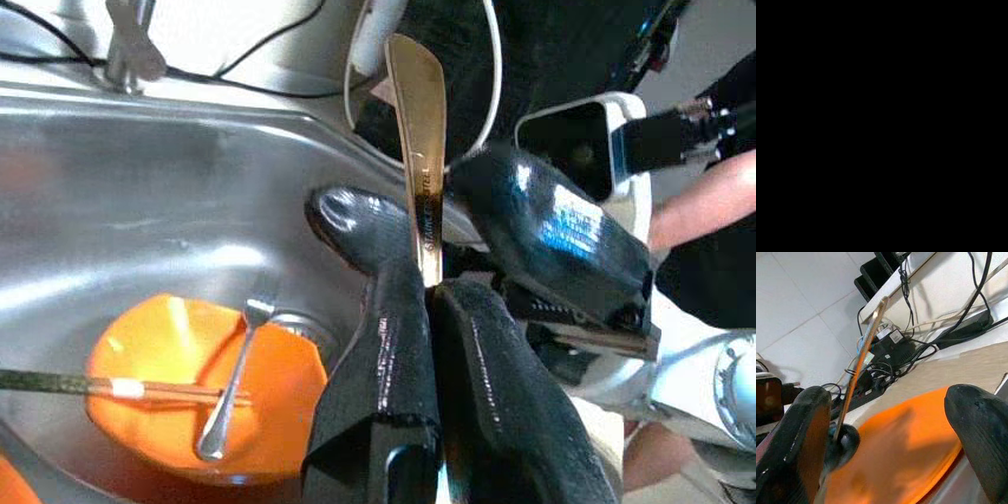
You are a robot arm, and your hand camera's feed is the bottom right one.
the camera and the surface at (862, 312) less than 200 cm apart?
yep
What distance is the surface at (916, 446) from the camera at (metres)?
approximately 0.256 m
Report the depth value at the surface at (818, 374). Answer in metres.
approximately 0.842 m
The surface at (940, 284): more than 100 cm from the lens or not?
nope
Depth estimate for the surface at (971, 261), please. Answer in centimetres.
approximately 44.1 cm
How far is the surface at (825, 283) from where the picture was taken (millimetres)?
approximately 870 mm
